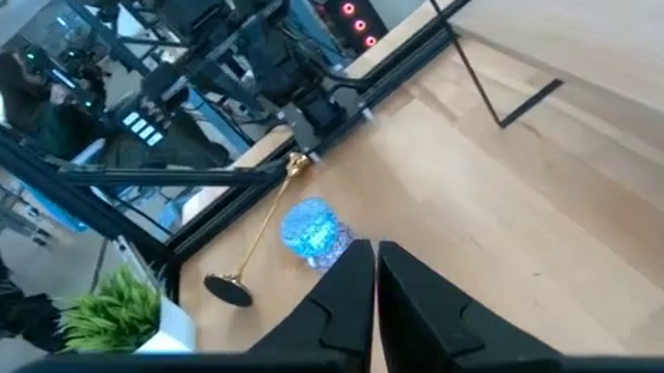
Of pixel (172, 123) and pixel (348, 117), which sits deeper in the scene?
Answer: pixel (172, 123)
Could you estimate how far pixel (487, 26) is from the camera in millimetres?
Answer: 384 millimetres
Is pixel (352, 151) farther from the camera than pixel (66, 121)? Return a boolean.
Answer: false
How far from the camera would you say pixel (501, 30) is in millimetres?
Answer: 368 millimetres
